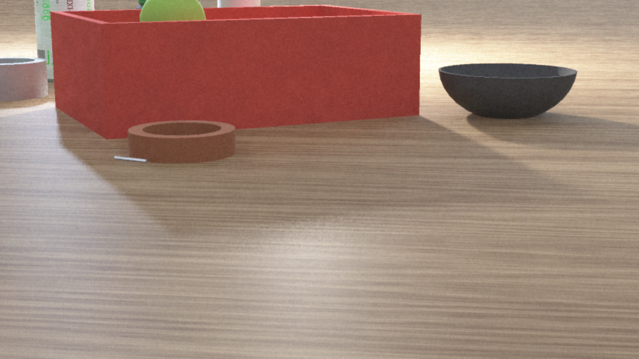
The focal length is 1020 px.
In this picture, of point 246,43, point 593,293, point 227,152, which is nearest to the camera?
point 593,293

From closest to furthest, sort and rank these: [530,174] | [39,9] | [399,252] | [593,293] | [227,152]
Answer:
[593,293], [399,252], [530,174], [227,152], [39,9]

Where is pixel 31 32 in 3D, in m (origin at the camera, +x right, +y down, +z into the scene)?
(-0.718, -0.367, 2.548)

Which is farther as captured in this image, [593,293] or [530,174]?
[530,174]

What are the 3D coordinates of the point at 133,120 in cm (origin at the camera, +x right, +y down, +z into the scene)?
(-19.6, -6.2, 107.6)

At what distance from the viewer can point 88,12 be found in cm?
128.0

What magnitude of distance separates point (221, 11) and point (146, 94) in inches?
12.34

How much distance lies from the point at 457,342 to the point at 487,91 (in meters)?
0.69

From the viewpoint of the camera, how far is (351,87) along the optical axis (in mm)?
1181

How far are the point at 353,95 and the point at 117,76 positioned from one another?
27.8 centimetres

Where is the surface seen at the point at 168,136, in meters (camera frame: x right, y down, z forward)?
(-0.140, -0.040, 0.947)

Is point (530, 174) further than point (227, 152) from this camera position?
No

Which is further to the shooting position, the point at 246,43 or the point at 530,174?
the point at 246,43

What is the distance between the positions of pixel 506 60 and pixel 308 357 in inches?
56.79

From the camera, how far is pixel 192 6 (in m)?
1.18

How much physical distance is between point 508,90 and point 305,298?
0.64 m

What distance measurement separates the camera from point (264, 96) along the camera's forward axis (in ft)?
3.73

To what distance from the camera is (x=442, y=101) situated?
1343 millimetres

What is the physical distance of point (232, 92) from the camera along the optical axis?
1118 millimetres

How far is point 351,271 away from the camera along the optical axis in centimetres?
62.3

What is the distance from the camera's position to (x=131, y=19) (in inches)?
51.39

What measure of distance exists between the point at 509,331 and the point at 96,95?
0.68m

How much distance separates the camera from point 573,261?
64.1 cm
